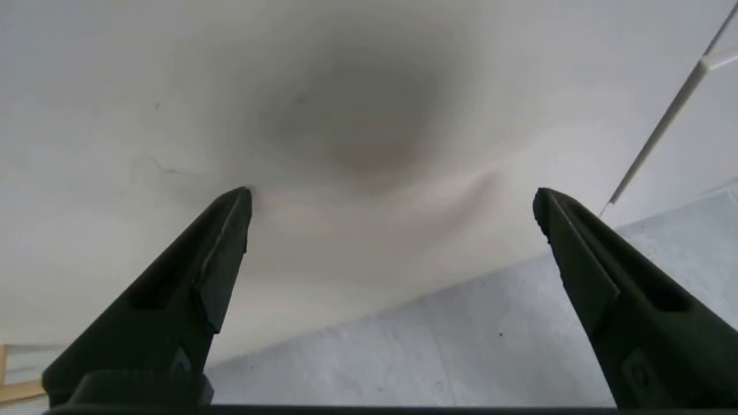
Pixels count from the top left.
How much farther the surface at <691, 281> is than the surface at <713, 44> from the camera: 396 mm.
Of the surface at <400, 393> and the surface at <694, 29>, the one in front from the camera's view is the surface at <694, 29>.
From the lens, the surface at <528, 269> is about 646 mm away.
